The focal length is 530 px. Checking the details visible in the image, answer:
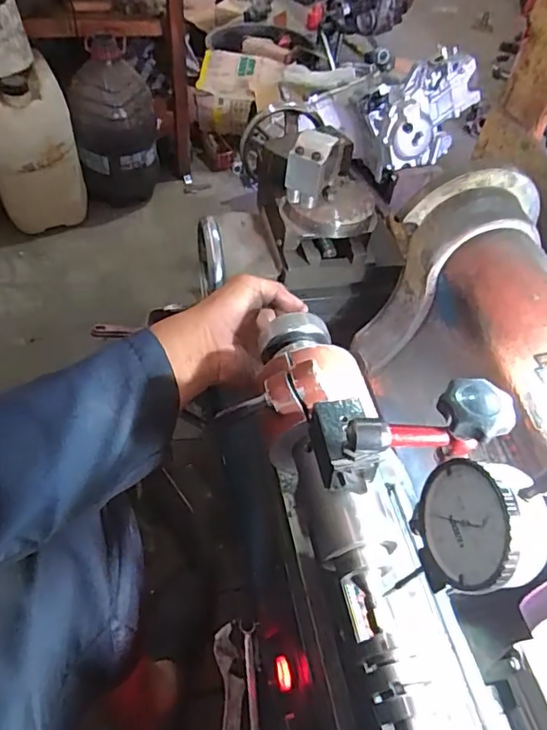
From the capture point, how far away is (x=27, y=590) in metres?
0.363

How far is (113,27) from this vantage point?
1634mm

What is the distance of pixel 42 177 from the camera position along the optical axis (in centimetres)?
152.2

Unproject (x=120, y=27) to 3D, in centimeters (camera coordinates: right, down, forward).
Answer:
(-47.0, -103.4, 162.9)

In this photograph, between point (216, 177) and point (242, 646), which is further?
point (216, 177)

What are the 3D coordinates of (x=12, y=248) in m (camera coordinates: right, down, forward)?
(-0.787, -0.349, 1.590)

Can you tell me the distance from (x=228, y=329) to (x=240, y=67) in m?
2.030

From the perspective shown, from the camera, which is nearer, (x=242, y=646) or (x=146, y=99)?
(x=242, y=646)

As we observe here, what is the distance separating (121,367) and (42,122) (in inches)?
52.39

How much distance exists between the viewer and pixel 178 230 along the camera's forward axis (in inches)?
65.06

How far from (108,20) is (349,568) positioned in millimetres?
1825

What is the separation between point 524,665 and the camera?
1.268 ft

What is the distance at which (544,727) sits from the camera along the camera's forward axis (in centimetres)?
37.5

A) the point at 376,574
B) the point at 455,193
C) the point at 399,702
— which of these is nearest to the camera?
the point at 399,702

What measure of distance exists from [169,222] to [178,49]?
524mm

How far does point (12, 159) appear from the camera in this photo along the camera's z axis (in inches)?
57.46

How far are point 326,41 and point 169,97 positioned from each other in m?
0.934

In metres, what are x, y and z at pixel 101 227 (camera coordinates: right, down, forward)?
(-0.541, -0.431, 1.669)

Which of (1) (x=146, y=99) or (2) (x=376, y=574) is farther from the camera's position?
(1) (x=146, y=99)

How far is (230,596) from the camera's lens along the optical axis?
86.0 centimetres

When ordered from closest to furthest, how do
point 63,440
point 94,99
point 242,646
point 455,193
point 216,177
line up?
point 63,440 < point 455,193 < point 242,646 < point 94,99 < point 216,177

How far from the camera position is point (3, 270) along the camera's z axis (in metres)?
1.522

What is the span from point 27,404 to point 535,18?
0.912m
